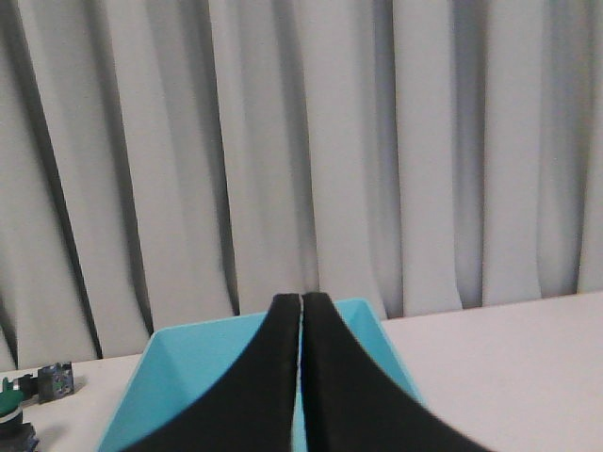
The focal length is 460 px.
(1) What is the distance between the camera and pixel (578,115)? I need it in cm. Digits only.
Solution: 63.5
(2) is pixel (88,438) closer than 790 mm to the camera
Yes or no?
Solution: yes
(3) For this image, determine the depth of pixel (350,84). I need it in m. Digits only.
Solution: 0.593
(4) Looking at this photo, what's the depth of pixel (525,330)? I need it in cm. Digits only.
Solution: 63.5
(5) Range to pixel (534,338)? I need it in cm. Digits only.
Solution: 61.5
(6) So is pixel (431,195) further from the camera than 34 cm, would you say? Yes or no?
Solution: yes
